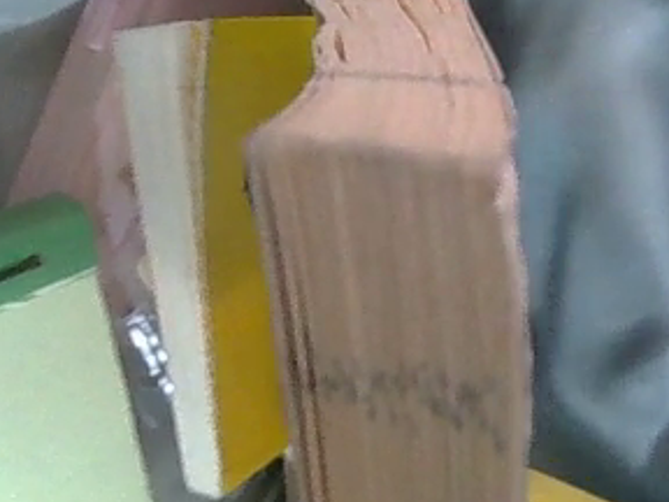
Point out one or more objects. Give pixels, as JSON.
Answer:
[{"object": "yellow book", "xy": [214, 254]}]

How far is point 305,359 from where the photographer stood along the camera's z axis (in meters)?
0.052

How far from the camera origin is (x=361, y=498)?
5.2cm

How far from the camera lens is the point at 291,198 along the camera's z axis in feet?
0.168

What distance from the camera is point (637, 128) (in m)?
0.139

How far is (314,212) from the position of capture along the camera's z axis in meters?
0.051

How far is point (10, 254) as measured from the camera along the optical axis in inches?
9.86

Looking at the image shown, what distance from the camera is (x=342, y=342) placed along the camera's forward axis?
0.169 feet
